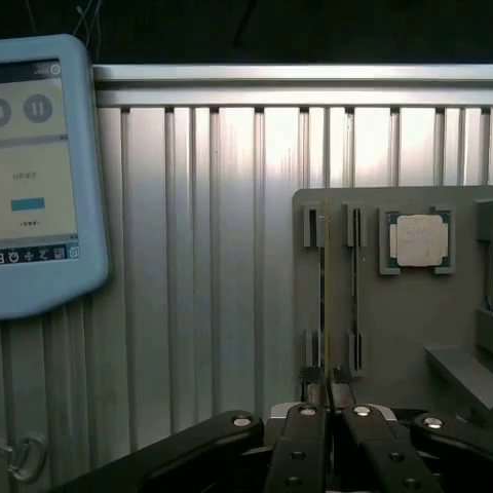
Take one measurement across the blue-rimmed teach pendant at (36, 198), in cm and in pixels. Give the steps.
Real size ≈ 22.6 cm
Opposite edges: (36, 37), (36, 313)
Apparent size = 313 - 37 = 276 px
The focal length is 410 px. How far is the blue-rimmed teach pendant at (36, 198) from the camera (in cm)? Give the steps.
Depth = focal length · real size / apparent size = 410 · 22.6 / 276 = 33.6 cm
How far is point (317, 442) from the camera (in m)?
0.09
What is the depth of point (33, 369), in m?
0.38
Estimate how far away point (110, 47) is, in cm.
113.3
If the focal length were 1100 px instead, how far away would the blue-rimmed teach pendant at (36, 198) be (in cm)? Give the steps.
Depth = focal length · real size / apparent size = 1100 · 22.6 / 276 = 90.1 cm
